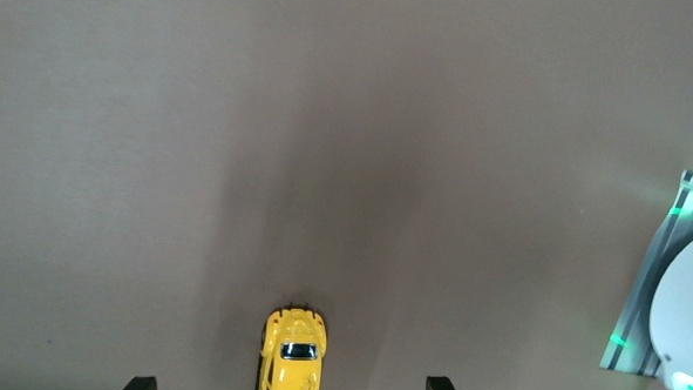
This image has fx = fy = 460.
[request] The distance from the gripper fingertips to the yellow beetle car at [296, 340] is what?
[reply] Around 149 mm to the yellow beetle car at [296, 340].
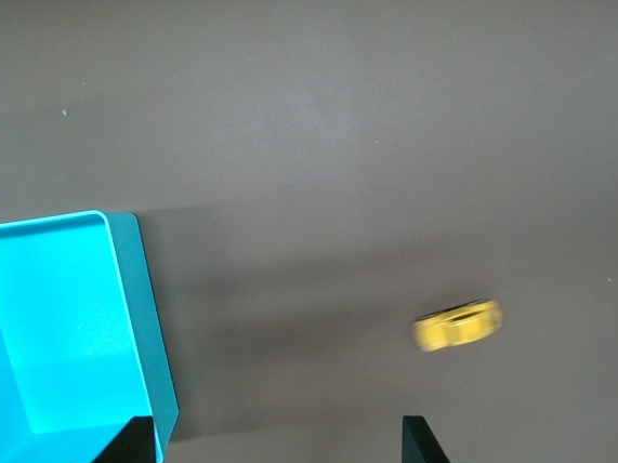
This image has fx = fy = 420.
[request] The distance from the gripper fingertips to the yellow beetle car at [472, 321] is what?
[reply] Around 444 mm to the yellow beetle car at [472, 321].
